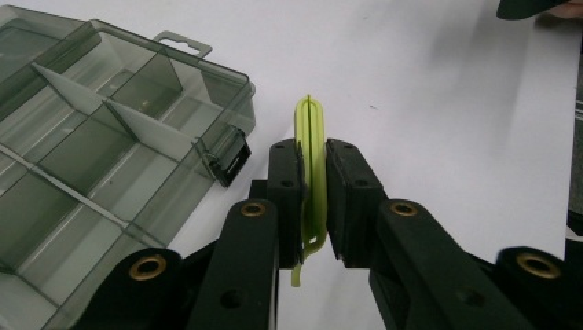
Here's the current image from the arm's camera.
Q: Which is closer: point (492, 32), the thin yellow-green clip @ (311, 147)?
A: the thin yellow-green clip @ (311, 147)
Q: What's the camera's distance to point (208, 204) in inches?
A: 6.8 in
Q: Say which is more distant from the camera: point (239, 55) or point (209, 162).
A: point (239, 55)
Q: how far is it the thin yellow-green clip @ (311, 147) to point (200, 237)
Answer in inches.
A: 3.8 in
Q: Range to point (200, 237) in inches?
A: 6.4 in
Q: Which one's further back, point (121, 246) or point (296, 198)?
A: point (121, 246)
